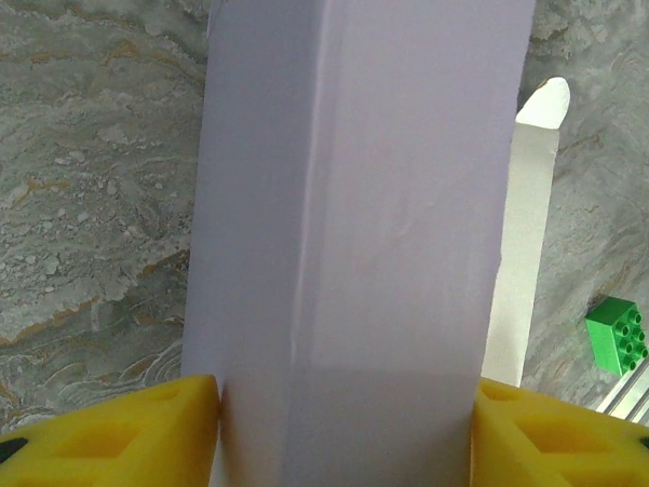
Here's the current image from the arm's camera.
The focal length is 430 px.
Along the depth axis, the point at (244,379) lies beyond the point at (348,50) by 2 cm.
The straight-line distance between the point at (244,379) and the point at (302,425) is 2 cm.
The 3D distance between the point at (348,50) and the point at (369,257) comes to 3 cm.
